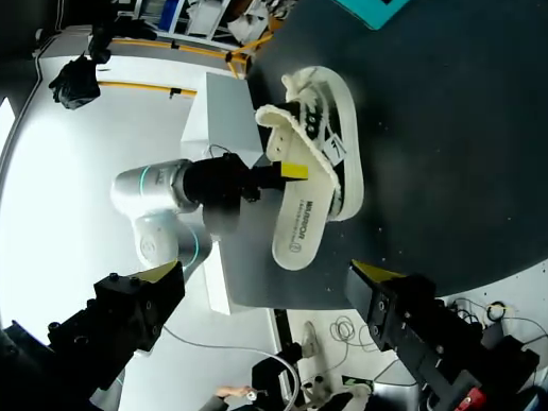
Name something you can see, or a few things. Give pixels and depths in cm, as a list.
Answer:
- shoe (324, 131): 28.2 cm

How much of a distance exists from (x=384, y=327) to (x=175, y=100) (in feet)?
7.176

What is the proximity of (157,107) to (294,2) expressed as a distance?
4.815ft

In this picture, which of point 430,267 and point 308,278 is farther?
point 308,278

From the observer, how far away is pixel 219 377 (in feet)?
4.327

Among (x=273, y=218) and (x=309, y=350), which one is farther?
(x=309, y=350)

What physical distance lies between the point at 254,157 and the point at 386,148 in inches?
14.01

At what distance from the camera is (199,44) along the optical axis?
6.079 ft

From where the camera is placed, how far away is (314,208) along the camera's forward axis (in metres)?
0.296

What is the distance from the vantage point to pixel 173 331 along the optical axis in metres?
1.297

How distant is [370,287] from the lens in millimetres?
85

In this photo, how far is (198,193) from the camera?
328 millimetres

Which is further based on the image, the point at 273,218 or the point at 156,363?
the point at 156,363

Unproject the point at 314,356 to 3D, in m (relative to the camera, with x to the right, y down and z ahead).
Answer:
(0.312, 1.140, 1.389)

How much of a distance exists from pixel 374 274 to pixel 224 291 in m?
1.251

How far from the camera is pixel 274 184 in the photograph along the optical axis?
13.26 inches

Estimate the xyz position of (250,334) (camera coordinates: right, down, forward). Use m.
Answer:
(-0.179, 1.021, 1.560)

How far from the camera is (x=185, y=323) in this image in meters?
1.365
